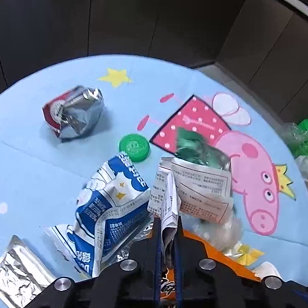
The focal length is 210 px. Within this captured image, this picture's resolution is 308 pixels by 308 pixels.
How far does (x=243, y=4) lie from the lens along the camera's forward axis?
3.429 feet

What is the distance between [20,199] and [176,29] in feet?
3.475

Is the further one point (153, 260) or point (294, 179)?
point (294, 179)

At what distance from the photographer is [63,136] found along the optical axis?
24.1 cm

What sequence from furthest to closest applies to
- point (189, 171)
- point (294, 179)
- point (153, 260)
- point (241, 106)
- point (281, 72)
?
point (281, 72)
point (241, 106)
point (294, 179)
point (189, 171)
point (153, 260)

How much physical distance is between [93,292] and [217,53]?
1.652 meters

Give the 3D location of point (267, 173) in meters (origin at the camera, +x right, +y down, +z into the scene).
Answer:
(0.168, 0.027, 0.282)

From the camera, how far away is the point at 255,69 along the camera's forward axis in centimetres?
126.1

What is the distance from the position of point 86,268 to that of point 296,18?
143.4 centimetres

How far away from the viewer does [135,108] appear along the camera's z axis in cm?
29.7

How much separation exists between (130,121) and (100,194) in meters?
0.144

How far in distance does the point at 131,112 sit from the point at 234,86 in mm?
1341

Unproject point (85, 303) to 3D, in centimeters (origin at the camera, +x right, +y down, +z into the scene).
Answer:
(-2.6, 5.3, 5.9)

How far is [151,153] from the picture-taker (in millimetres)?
262

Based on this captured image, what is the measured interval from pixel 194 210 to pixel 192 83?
262mm

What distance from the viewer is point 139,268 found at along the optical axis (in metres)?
0.073

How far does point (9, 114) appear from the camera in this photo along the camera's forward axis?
252mm

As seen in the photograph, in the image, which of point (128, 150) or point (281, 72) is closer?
point (128, 150)

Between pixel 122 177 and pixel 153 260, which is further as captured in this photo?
pixel 122 177

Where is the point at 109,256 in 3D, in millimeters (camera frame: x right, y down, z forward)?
(-39, 86, 162)

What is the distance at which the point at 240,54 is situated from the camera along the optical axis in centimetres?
128.6

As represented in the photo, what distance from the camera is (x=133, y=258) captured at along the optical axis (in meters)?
0.083

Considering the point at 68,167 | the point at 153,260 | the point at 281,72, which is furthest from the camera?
the point at 281,72
